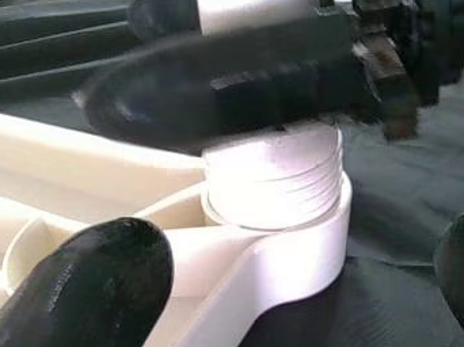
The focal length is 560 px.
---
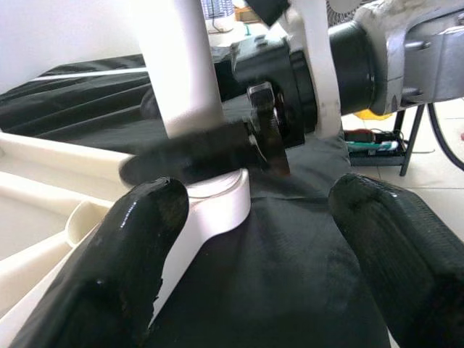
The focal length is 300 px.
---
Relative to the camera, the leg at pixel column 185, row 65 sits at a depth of 15 centimetres.
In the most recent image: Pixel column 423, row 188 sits 89 centimetres from the camera.
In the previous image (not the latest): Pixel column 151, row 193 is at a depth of 22 centimetres.
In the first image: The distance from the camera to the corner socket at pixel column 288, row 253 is 19 centimetres.
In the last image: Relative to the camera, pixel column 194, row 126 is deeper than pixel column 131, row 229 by 10 centimetres.
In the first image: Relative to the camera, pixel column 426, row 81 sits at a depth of 15 centimetres.
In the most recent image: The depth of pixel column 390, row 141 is 92 centimetres.
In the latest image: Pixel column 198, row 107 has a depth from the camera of 16 centimetres.
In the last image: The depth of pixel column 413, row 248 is 6 centimetres.
